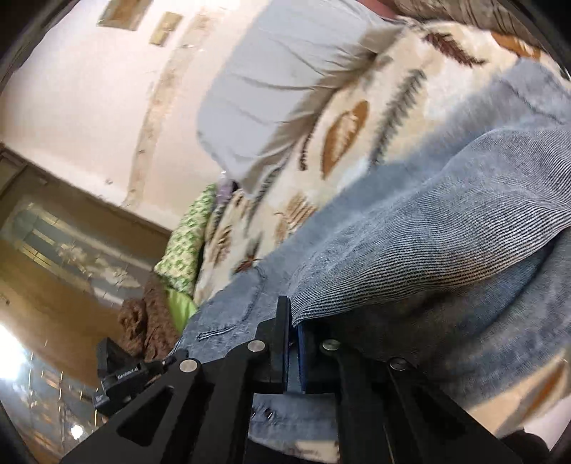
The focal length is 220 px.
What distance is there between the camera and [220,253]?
661 mm

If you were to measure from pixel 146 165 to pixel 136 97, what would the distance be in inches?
15.30

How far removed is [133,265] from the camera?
0.955 metres

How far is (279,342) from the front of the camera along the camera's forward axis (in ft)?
0.275

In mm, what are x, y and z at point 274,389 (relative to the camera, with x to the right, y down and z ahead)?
(-5, 51, 65)

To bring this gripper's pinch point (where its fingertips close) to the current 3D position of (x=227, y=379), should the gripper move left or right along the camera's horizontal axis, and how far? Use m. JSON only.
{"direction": "left", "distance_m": 0.021}

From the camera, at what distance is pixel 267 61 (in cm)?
40.6

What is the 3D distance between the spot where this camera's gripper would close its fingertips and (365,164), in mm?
223

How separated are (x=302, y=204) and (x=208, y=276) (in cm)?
43.3

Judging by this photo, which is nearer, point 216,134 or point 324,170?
point 324,170

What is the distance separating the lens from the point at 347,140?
32.7cm

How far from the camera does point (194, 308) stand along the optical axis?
62.5cm

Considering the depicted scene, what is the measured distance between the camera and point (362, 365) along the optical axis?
0.066 m

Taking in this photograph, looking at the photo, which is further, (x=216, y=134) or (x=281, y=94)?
(x=216, y=134)

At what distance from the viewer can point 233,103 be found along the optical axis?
0.498 m

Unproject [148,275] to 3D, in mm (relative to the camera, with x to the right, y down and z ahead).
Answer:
(-747, 166, 989)

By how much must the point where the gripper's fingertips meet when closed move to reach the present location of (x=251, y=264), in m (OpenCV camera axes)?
(-0.077, 0.005, 0.310)

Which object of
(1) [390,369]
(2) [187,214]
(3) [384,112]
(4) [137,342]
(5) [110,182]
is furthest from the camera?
(5) [110,182]

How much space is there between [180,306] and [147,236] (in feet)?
2.321

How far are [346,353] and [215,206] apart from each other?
2.828ft

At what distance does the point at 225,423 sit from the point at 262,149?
21.26 inches

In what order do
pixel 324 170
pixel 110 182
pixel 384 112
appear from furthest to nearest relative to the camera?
pixel 110 182 → pixel 324 170 → pixel 384 112

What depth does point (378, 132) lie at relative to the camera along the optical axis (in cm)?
26.6

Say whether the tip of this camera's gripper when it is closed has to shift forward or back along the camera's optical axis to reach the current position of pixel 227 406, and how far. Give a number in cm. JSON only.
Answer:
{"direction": "back", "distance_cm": 8.1}

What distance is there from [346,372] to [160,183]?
4.238 feet

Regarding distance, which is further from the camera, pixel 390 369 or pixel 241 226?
pixel 241 226

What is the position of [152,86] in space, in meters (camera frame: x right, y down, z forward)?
(-0.609, -0.704, 0.645)
